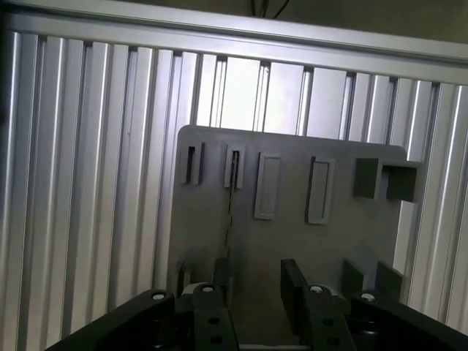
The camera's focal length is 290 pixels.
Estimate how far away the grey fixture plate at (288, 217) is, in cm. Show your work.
Actual size ≈ 20.6 cm
Edge pixels: (171, 230), (393, 251)
Size in the image = √((393 − 171)² + (251 − 230)²) = 223 px
Distance = focal length × actual size / size in the image = 290 × 20.6 / 223 = 26.8 cm
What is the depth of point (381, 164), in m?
0.222
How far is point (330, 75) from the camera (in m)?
0.262
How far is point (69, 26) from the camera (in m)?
0.254
